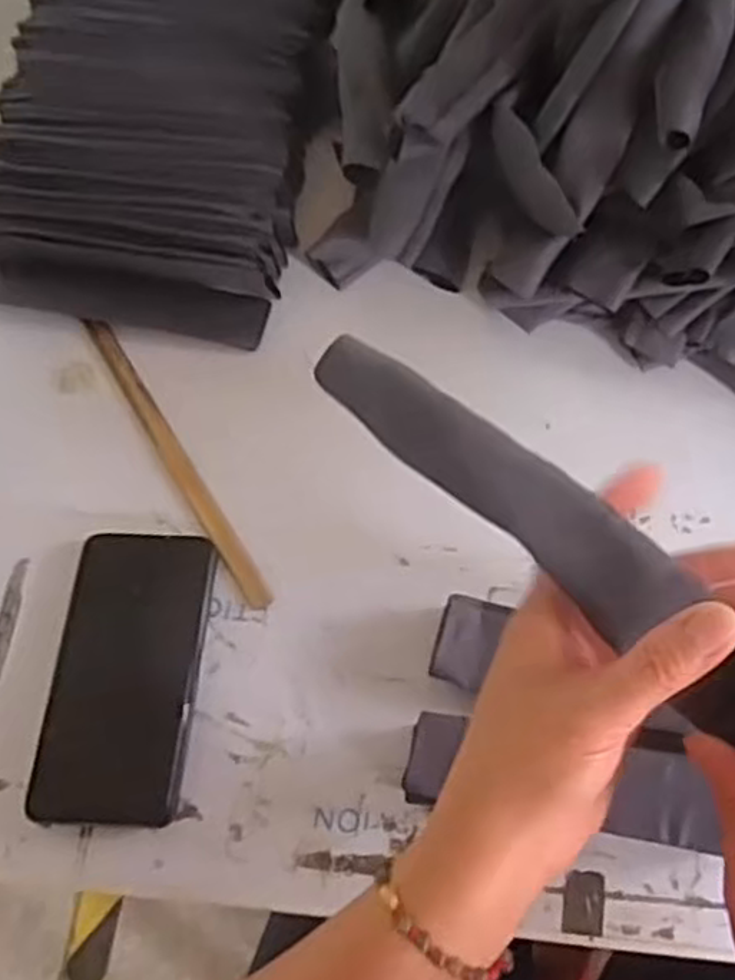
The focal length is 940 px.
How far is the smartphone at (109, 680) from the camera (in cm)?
53.1
